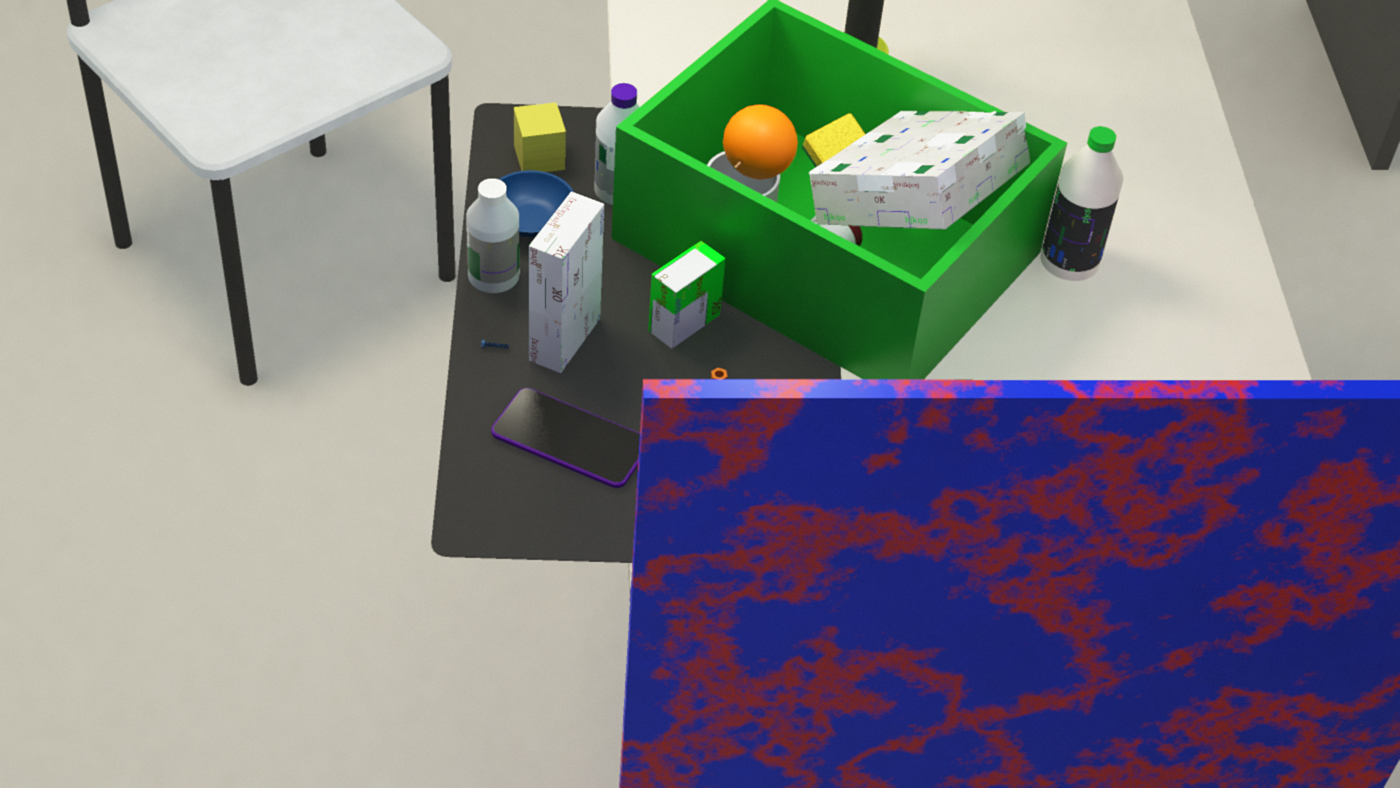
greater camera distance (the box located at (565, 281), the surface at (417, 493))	the surface at (417, 493)
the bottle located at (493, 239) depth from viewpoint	233 cm
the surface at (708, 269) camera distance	231 cm
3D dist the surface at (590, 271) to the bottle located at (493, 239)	12 cm
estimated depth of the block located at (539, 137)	249 cm
